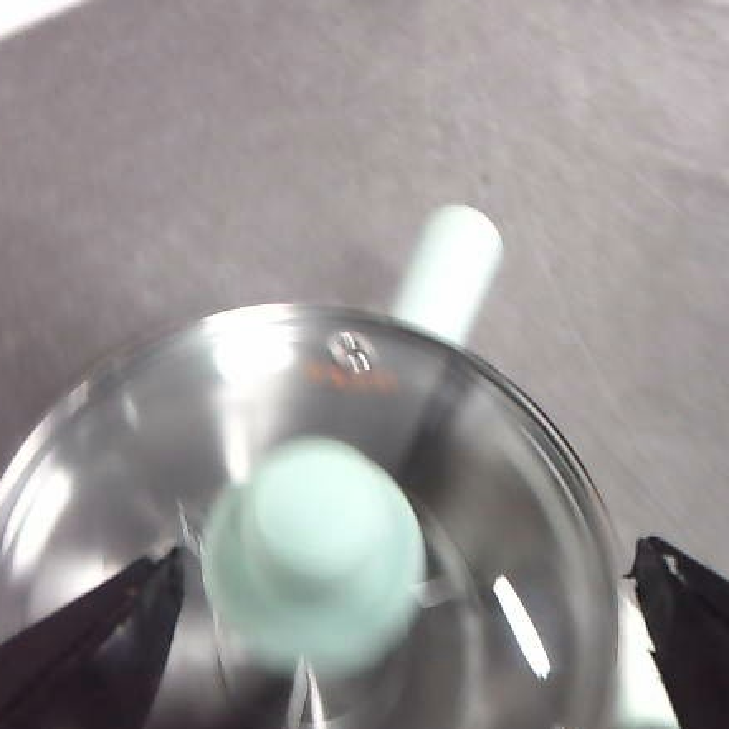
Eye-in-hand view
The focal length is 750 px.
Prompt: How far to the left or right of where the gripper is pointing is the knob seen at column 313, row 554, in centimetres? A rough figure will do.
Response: 2 centimetres to the left

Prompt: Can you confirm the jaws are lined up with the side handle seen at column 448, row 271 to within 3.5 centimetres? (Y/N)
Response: Y

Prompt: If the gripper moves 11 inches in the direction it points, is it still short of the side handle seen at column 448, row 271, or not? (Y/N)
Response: N

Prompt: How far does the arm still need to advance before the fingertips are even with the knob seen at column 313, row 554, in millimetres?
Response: 29 millimetres

